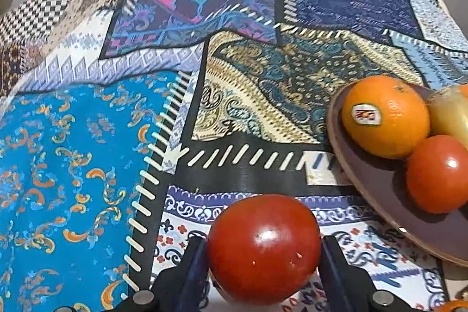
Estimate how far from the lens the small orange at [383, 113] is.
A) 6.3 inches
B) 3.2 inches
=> A
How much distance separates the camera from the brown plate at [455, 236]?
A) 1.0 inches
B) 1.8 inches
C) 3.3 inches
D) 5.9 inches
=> D
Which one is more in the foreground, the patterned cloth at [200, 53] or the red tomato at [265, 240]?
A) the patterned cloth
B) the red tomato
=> B
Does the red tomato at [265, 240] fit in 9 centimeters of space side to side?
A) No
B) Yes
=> B
